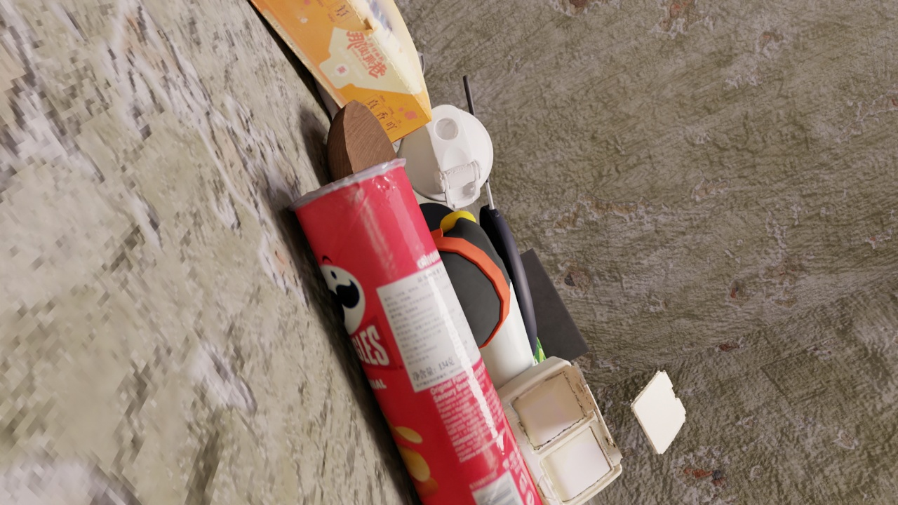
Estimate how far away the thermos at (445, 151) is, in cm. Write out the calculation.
Edges: (466, 111), (426, 197)
True size across the line of sight ≈ 10.7 cm
Size in pixels = sqrt((466 - 426)^2 + (197 - 111)^2) = 95 px
Focal length ≈ 640 px
Depth = focal length * true size / size in pixels = 640 * 10.7 / 95 = 72.1 cm
